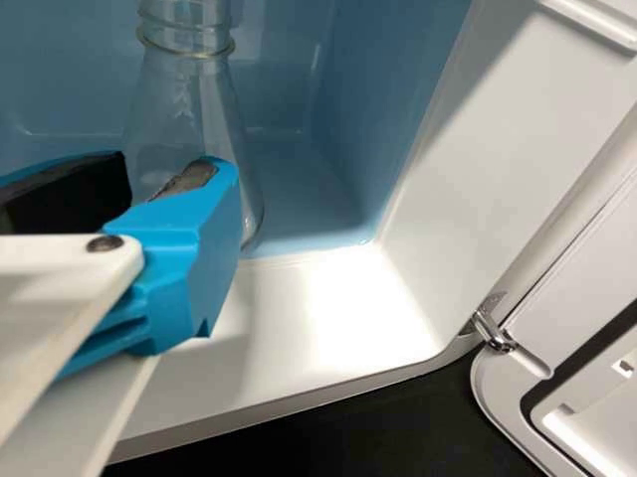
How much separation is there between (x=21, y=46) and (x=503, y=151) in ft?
0.816

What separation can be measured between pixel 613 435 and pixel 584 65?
0.498ft

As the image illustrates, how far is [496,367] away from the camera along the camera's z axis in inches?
8.24

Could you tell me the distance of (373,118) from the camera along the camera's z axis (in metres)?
0.251

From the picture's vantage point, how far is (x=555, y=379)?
0.623 feet

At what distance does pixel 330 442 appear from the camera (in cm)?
20.6

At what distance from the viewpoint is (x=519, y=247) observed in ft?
0.566

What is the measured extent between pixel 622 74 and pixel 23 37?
272mm

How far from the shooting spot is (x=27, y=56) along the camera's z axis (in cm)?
23.8

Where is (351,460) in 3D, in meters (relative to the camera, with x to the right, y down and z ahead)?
(0.017, 0.103, 0.202)

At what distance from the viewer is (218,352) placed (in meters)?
0.200

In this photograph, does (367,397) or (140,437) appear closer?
(140,437)

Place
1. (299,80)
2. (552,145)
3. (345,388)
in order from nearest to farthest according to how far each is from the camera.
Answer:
(552,145), (345,388), (299,80)

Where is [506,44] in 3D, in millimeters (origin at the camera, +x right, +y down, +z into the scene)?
(73, -74, 166)

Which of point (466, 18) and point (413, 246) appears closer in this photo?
point (466, 18)

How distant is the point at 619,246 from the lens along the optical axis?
15.3 cm

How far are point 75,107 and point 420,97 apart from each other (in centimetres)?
20.4

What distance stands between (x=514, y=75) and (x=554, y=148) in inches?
1.31

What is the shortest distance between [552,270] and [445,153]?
0.069 meters

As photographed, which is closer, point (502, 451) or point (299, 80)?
point (502, 451)

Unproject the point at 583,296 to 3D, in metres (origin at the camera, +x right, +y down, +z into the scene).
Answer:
(0.103, 0.022, 0.168)

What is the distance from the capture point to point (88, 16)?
0.235m

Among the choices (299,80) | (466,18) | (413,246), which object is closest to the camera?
(466,18)
